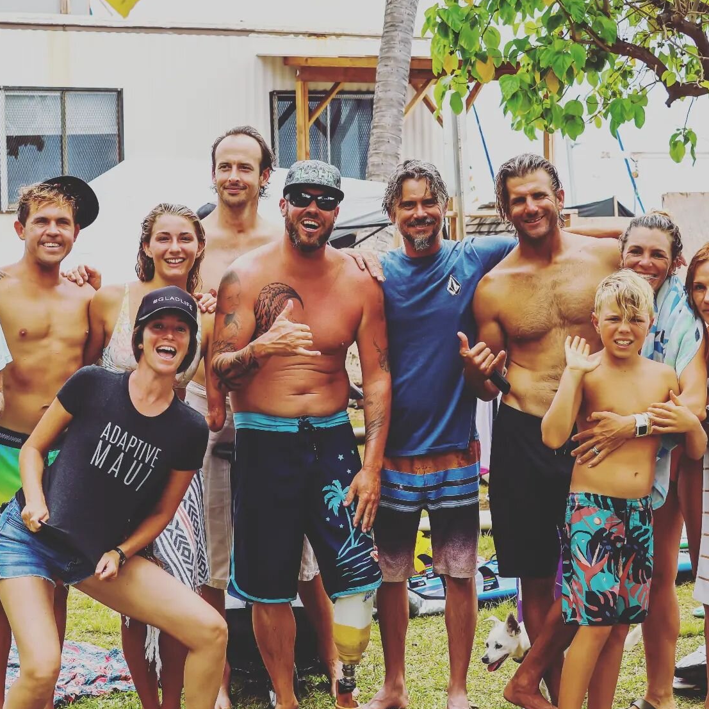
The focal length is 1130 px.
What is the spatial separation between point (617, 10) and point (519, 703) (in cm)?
303

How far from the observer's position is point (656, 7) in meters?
5.36

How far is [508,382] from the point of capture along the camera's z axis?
15.4 ft

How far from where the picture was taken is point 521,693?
455 centimetres

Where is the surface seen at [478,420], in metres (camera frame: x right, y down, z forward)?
(1.01, 0.54, 9.24)

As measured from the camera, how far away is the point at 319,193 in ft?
15.2

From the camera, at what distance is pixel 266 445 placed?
4625 millimetres

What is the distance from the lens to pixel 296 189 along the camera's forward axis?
15.2ft

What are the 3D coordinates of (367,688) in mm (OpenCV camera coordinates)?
(60, 1576, 5345)

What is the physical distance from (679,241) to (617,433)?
100 centimetres

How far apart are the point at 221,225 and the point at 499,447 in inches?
64.8

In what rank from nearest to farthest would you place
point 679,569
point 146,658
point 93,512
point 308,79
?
point 93,512, point 146,658, point 679,569, point 308,79

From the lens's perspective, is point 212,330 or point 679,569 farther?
point 679,569

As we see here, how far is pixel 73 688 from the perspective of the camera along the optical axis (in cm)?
527

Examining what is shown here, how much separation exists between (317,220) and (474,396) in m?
1.00

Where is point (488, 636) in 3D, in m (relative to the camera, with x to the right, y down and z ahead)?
(0.66, 1.39, 5.59)

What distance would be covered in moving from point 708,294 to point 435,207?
1.17m

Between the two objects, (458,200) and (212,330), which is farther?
(458,200)

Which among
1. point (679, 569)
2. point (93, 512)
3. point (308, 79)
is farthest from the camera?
point (308, 79)

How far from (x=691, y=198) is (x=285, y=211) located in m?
10.6

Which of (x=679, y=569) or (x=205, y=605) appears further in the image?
(x=679, y=569)

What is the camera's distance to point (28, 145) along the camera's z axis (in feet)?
45.7

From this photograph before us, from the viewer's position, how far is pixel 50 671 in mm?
3707
